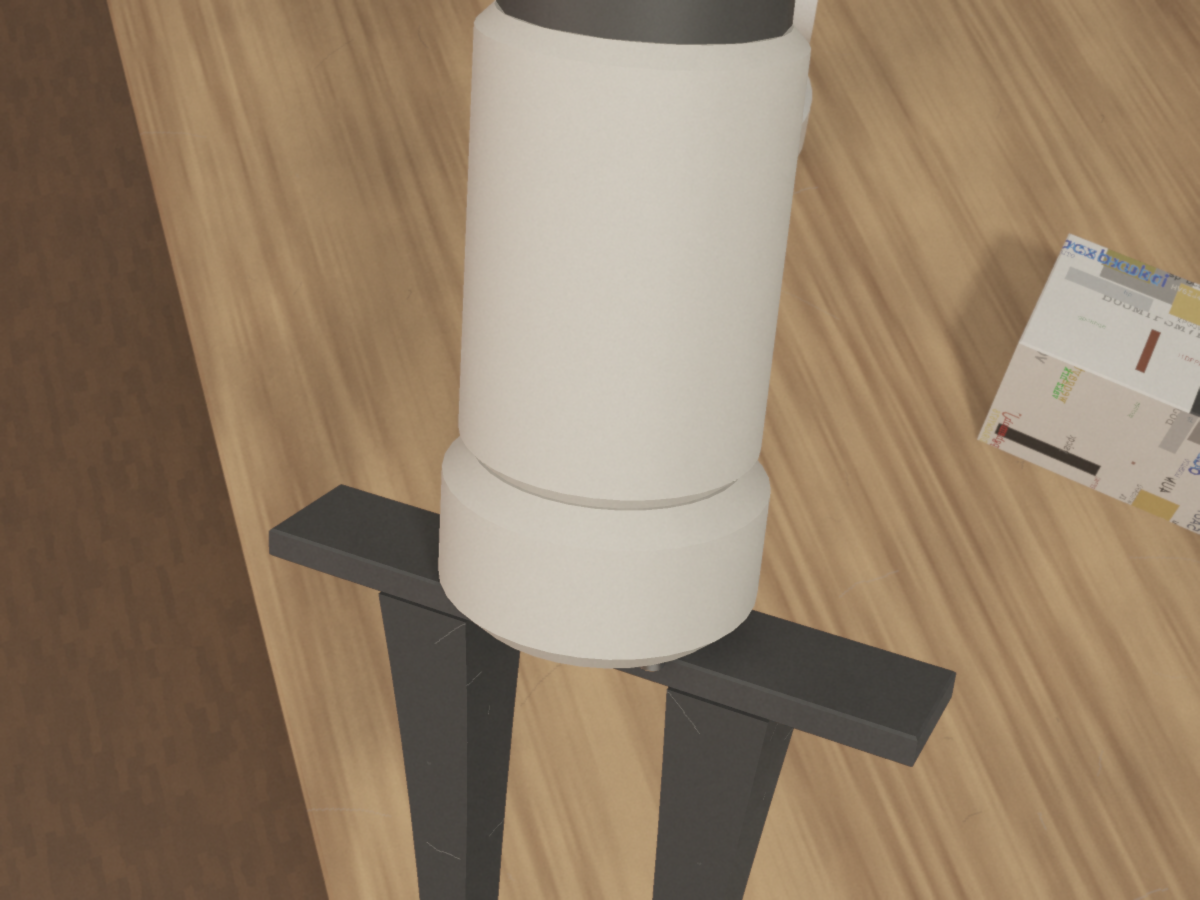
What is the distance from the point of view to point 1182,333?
66.3 cm

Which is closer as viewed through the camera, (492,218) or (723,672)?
(492,218)

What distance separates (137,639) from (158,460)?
196 mm

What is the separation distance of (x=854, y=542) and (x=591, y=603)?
0.448 meters

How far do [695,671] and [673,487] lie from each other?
3.6 cm

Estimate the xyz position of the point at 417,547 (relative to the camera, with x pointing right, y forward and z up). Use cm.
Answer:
(-3.4, 31.0, -1.8)

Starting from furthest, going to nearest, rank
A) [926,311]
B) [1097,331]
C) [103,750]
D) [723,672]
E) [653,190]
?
[103,750]
[926,311]
[1097,331]
[723,672]
[653,190]

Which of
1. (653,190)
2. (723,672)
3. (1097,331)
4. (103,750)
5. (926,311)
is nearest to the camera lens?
(653,190)

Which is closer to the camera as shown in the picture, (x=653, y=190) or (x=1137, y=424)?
(x=653, y=190)

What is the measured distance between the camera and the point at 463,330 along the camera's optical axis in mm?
272

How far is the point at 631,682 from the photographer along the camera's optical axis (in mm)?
666

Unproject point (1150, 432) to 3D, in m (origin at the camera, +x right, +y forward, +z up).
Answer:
(0.222, 0.665, 0.007)

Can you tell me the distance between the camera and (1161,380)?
0.651 m

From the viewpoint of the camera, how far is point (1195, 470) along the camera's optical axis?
671 millimetres

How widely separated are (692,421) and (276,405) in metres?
0.497

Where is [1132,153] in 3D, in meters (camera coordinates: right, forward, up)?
(0.262, 0.810, 0.146)

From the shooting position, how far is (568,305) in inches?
9.78

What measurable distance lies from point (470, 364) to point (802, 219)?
0.540 m

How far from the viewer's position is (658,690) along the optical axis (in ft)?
2.181

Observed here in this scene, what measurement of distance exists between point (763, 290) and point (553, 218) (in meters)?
0.037

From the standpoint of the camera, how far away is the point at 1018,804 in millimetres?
644

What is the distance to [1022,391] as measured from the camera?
683 millimetres

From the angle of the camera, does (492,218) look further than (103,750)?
No
